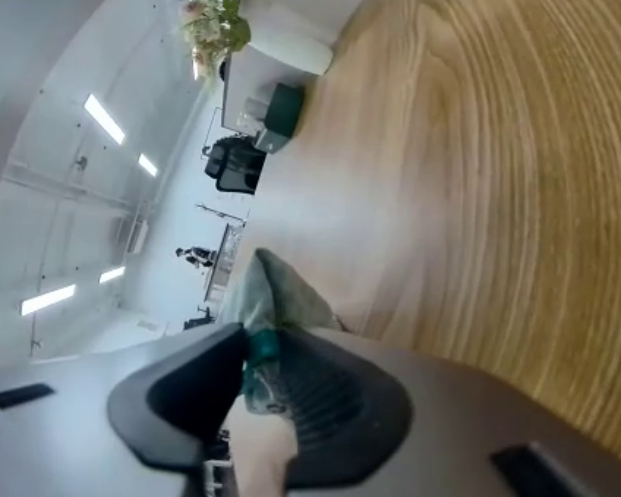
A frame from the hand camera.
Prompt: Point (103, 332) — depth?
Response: roughly 3.51 m

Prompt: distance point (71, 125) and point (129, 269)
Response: roughly 3.66 m

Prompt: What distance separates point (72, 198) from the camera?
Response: roughly 2.11 m

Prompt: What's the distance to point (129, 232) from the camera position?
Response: roughly 4.09 m

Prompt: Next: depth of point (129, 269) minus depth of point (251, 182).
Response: roughly 2.48 m

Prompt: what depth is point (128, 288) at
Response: roughly 4.34 m

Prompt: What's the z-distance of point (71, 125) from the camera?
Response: roughly 1.58 m

